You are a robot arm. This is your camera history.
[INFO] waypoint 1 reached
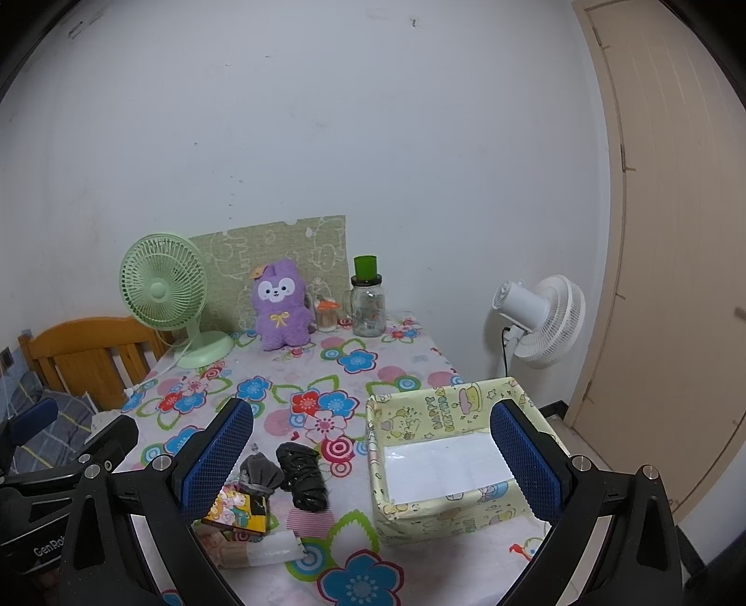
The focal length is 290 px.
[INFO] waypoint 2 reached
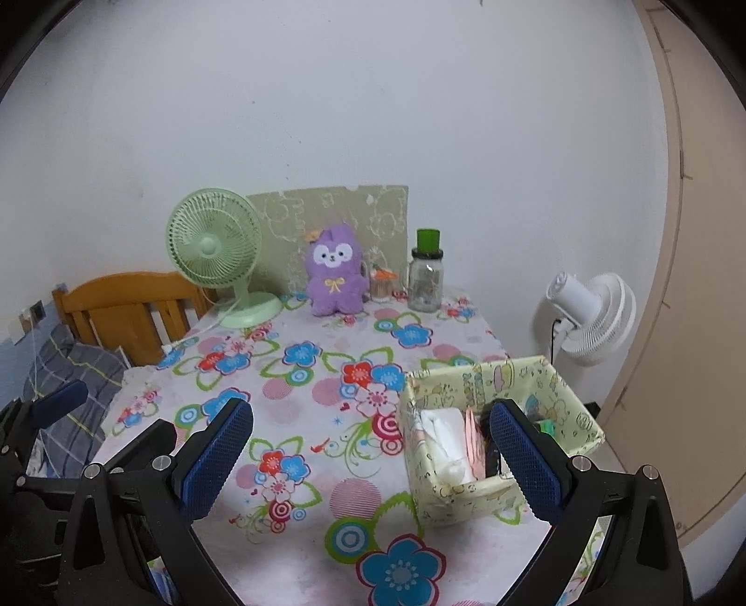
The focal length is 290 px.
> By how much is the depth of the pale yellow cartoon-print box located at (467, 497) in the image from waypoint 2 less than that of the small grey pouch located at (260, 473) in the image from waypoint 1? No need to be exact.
108 mm
